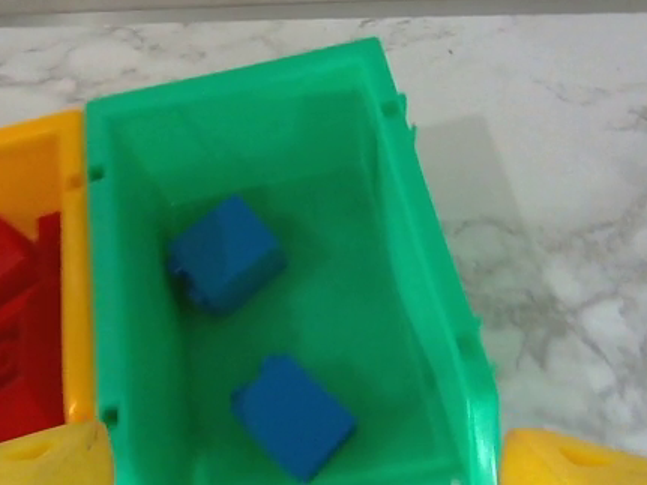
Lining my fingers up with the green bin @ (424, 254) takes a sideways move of 38 millimetres to the right.
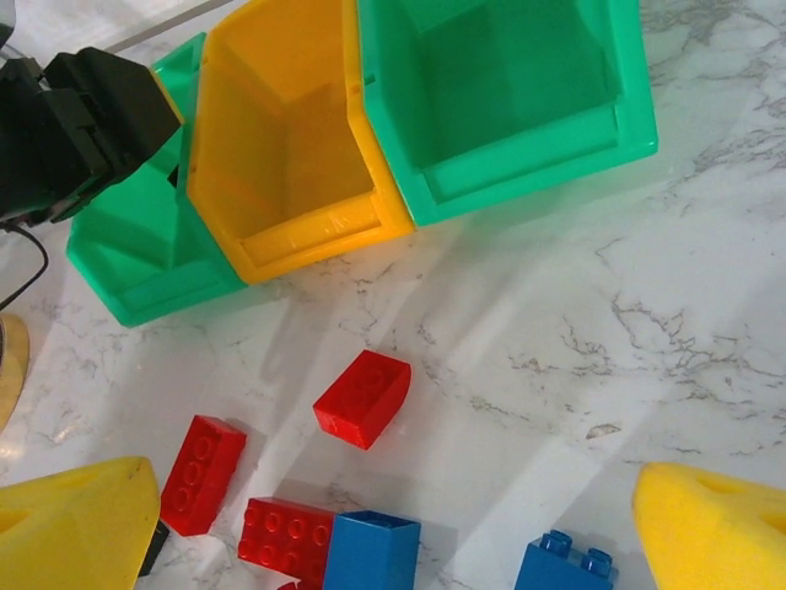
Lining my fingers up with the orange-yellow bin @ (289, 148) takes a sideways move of 84 millimetres to the left.
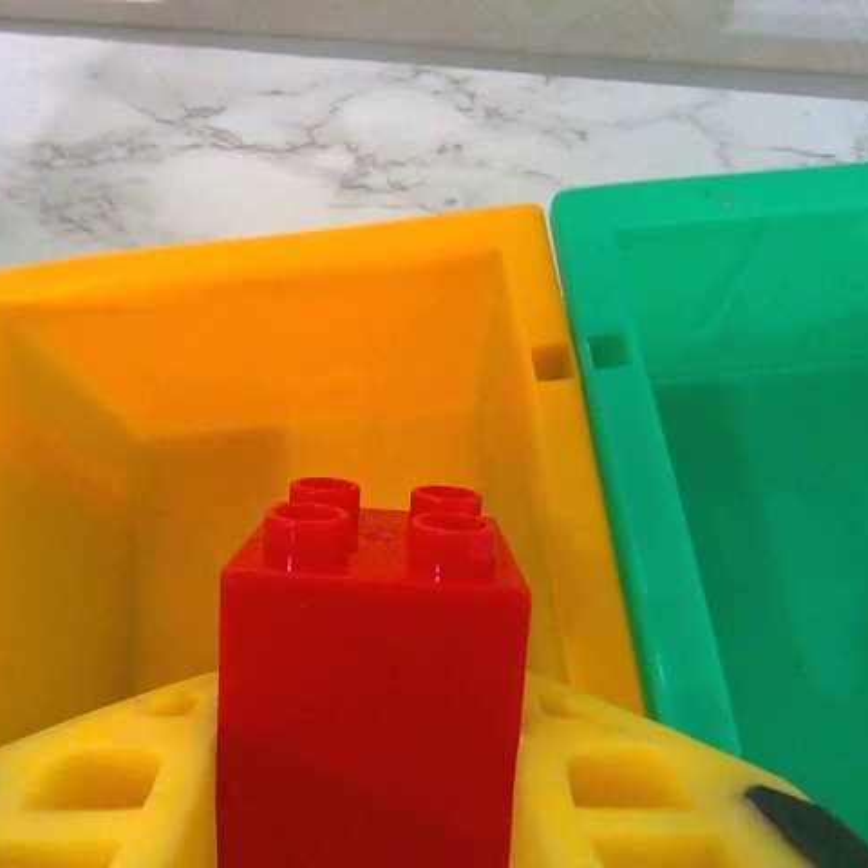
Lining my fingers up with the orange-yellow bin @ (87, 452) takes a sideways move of 68 millimetres to the left.
